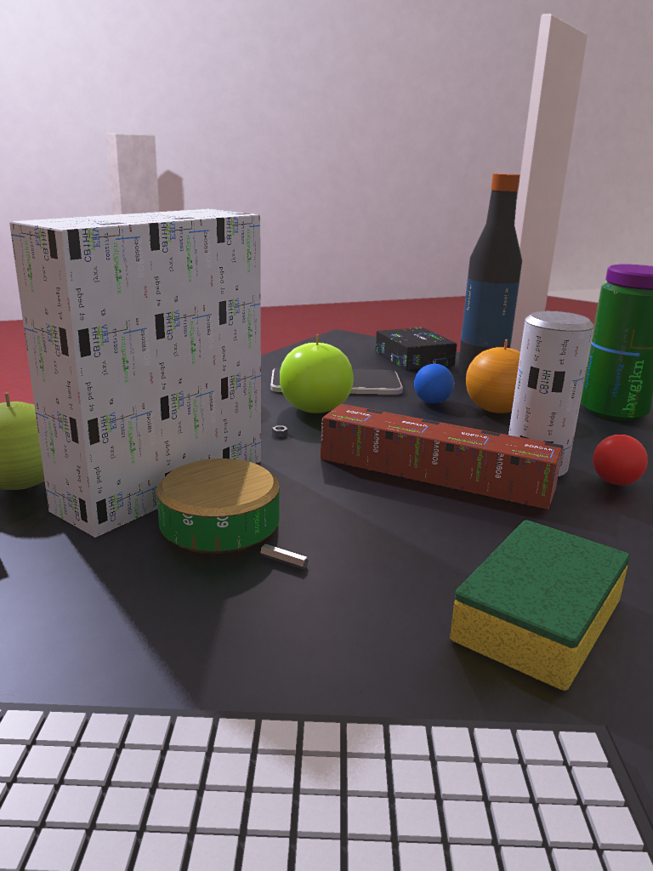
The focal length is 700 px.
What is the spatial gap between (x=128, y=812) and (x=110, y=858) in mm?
19

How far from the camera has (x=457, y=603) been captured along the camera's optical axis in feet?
1.252

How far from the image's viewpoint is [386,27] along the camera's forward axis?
4.041 meters

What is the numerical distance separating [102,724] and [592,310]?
15.616ft

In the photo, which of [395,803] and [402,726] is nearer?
[395,803]

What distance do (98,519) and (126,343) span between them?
0.122 m

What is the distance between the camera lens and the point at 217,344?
52.5cm

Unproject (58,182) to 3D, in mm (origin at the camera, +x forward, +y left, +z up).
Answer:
(3698, 1420, 1339)

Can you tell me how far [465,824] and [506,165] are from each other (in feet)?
16.215

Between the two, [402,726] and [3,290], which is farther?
[3,290]

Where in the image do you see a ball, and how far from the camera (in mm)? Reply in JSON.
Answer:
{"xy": [620, 459], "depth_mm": 562}

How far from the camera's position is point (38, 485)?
1.808ft

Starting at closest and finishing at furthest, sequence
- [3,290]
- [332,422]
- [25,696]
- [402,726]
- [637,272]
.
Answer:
[402,726]
[25,696]
[332,422]
[637,272]
[3,290]

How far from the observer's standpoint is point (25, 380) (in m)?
2.926

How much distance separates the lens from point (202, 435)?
0.538 metres

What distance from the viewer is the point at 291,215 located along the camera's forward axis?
4.236m

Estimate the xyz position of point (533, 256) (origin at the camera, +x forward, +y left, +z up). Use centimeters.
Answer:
(257.1, -76.2, 65.9)

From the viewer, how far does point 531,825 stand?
0.880 ft
